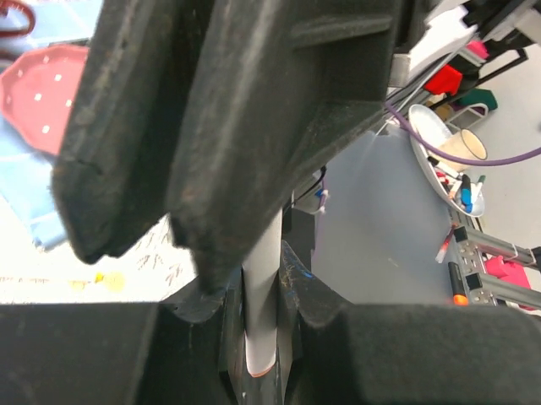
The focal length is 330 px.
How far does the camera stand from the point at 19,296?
318 mm

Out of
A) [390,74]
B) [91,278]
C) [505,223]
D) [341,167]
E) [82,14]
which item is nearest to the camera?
[390,74]

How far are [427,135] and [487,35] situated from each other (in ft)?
1.630

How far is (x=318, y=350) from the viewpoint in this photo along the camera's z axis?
0.047 meters

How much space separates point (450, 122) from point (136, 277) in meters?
2.556

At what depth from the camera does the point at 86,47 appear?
486mm

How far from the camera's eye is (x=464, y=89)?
1577 millimetres

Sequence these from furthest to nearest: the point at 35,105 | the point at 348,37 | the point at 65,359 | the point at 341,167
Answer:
1. the point at 341,167
2. the point at 35,105
3. the point at 348,37
4. the point at 65,359

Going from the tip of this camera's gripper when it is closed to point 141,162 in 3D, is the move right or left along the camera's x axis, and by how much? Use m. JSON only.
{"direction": "left", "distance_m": 0.017}

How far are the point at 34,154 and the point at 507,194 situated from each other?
247.4 cm

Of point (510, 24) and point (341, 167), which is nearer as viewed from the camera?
point (510, 24)

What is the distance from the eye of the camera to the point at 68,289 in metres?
0.340

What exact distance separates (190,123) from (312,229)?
510mm

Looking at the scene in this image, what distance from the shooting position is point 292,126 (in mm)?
62

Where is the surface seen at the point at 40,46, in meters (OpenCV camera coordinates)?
(-0.307, -0.219, 0.452)

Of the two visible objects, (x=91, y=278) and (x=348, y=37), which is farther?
(x=91, y=278)

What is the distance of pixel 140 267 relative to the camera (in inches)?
15.16

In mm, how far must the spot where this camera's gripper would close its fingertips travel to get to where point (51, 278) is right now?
293

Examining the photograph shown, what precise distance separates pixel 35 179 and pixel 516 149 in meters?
2.580

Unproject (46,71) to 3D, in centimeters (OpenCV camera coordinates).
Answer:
(-28.5, -17.7, 43.0)

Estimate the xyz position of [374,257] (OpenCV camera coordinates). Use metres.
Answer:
(0.192, 0.091, 0.576)

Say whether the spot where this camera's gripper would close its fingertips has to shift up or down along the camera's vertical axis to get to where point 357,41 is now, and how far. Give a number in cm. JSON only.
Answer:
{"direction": "up", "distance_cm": 6.0}

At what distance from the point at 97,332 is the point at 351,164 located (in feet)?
2.203

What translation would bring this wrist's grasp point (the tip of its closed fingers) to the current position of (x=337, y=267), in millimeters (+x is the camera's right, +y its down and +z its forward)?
(118, 81, 376)

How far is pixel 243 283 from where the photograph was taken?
0.354 ft

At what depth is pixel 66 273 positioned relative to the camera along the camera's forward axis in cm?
34.6
